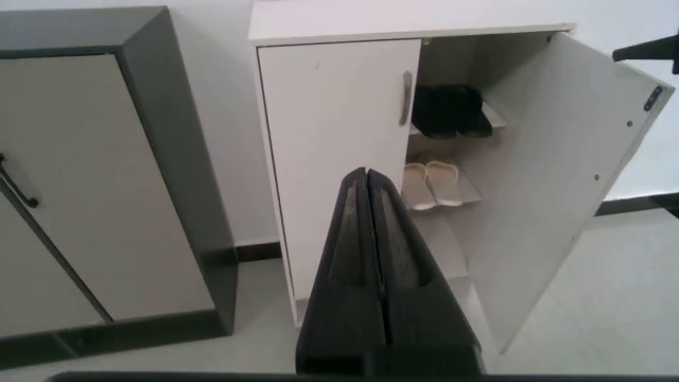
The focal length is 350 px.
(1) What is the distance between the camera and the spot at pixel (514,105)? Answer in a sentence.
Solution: I'd estimate 734 mm.
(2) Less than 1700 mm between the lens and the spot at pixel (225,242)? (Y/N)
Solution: Y
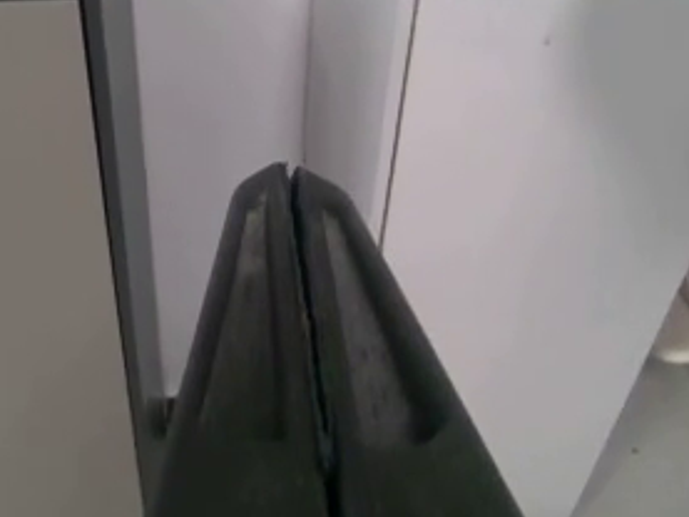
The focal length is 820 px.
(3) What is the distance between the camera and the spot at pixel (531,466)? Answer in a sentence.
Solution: I'd estimate 886 mm.
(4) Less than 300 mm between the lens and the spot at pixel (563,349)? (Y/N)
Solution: N
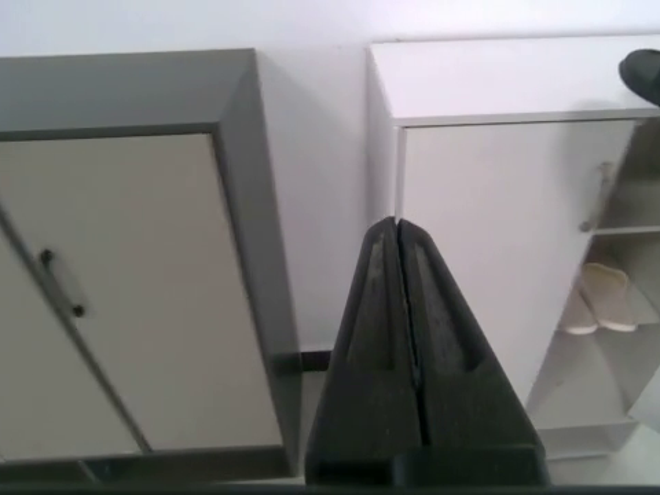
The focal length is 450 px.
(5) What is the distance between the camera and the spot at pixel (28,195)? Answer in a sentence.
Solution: I'd estimate 531 mm.
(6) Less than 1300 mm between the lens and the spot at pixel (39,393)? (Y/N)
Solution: Y
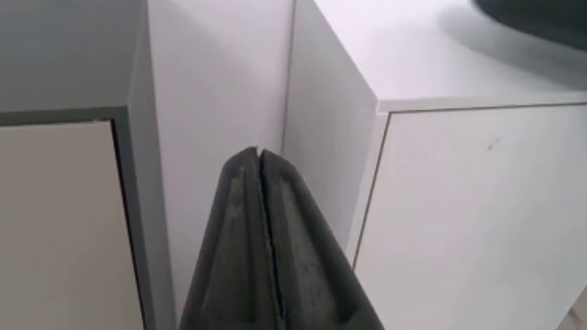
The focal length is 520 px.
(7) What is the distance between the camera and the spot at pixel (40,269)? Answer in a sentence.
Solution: I'd estimate 429 mm.
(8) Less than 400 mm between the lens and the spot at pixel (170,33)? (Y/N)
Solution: N
